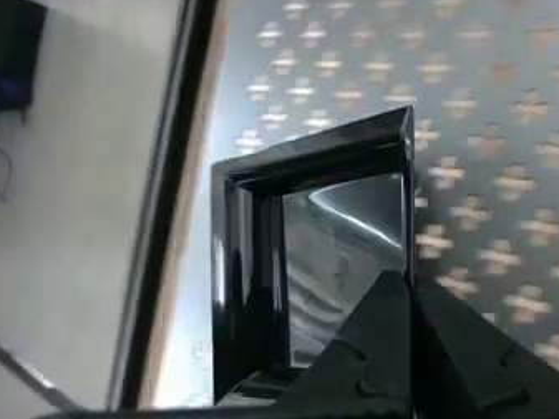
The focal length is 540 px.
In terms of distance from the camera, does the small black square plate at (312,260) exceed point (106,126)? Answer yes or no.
No
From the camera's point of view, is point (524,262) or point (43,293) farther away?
point (43,293)
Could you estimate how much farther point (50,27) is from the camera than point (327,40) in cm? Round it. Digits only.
219
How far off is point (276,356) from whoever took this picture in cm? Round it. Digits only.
15
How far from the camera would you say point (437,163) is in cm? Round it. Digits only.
13
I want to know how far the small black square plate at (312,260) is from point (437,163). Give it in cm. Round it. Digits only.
4
